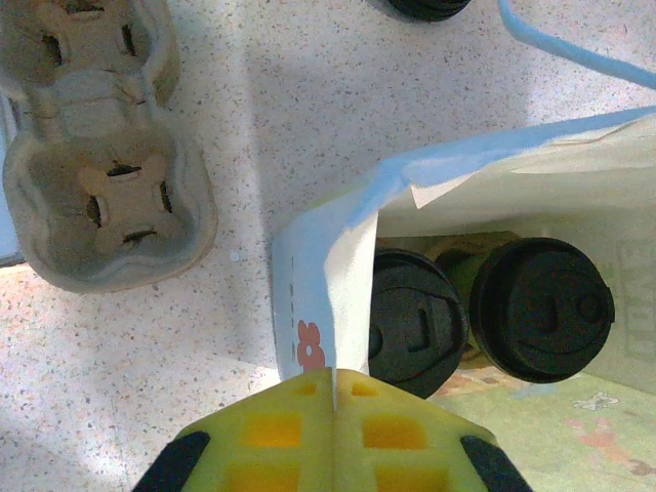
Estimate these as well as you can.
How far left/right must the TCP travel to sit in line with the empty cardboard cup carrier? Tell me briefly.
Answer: It comes to 14.4 centimeters left.
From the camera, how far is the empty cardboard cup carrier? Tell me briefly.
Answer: Its depth is about 24.6 centimeters.
